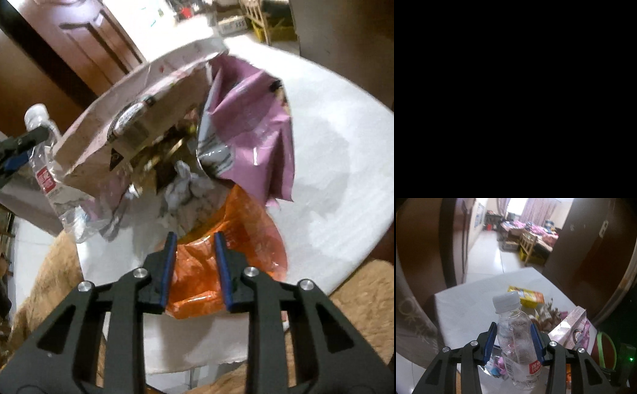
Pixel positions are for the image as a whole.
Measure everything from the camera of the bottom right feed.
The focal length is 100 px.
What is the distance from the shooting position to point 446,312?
0.250 metres

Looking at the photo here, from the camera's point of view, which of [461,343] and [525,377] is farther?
[461,343]

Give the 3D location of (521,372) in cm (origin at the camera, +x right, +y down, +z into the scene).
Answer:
(0.7, 9.8, 9.7)

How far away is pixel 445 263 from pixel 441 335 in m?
0.322

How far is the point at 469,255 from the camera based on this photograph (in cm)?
139.6

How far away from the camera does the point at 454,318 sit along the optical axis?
0.815 ft

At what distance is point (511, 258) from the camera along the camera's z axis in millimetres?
1654

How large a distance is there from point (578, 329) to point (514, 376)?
0.493 ft

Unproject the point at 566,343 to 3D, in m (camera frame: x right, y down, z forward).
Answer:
(0.092, 0.085, 0.146)

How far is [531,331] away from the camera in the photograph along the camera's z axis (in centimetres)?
10.5

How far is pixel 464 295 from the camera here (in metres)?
0.316

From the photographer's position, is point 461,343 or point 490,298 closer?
point 461,343

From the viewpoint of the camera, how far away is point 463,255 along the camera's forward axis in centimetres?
69.1

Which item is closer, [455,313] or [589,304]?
[455,313]

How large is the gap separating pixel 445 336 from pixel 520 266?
1.464 m

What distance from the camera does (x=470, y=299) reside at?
31.3 centimetres

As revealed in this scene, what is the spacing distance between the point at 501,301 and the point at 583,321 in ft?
0.659

